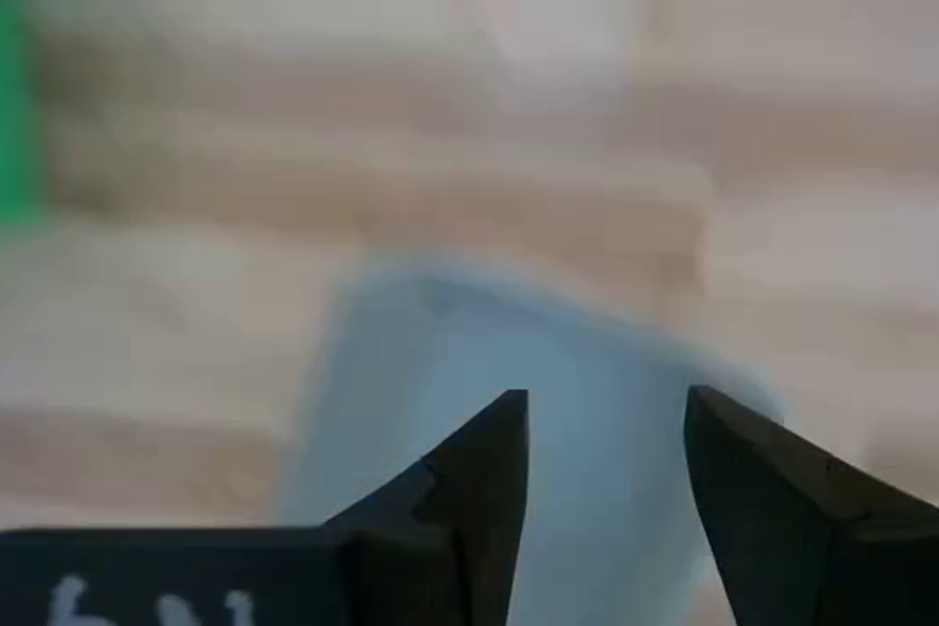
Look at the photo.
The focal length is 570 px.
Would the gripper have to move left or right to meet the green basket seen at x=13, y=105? left
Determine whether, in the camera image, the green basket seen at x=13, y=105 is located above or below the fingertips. above
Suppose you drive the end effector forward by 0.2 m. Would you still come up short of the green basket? no
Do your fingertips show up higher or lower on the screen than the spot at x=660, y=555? higher
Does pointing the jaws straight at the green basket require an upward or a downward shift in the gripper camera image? up
